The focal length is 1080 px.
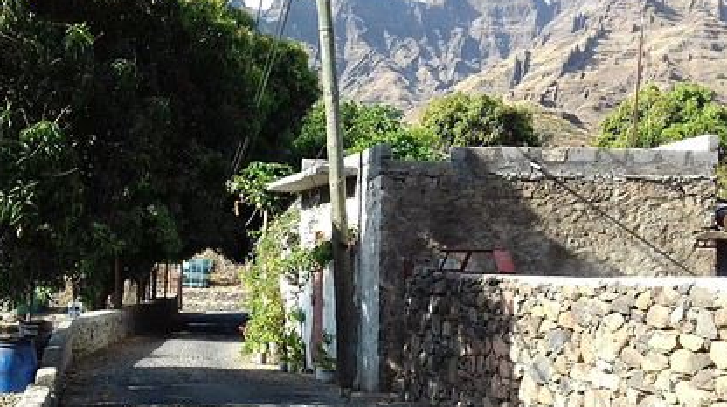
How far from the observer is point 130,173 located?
12.7m

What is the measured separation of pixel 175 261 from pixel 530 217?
19.5 m

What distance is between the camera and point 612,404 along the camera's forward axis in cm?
967

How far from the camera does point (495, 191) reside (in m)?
15.0

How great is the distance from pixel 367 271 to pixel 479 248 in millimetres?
1624

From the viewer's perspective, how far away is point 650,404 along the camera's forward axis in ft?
29.6

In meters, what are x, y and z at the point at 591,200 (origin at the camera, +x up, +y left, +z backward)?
(0.04, -3.12, -15.03)

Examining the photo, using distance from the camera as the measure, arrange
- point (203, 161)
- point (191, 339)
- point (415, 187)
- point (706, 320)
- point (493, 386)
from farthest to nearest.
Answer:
point (191, 339), point (203, 161), point (415, 187), point (493, 386), point (706, 320)

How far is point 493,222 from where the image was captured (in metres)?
14.9

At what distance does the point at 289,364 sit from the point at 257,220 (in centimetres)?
1235

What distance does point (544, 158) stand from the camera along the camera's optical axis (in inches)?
593

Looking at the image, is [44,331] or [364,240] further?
[44,331]

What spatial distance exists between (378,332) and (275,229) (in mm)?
6195

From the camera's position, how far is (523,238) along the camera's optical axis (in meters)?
15.0

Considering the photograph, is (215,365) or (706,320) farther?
(215,365)

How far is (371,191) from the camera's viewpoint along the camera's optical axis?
14900mm

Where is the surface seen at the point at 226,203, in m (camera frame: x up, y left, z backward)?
(0.00, 3.95, -31.04)

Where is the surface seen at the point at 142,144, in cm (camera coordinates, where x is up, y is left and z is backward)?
(69, 256, -1249)

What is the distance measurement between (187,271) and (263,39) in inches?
992

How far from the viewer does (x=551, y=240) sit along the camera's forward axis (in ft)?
49.2

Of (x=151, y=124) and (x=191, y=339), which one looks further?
(x=191, y=339)

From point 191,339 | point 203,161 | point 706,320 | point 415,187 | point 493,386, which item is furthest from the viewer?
point 191,339

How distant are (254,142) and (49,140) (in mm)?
22032
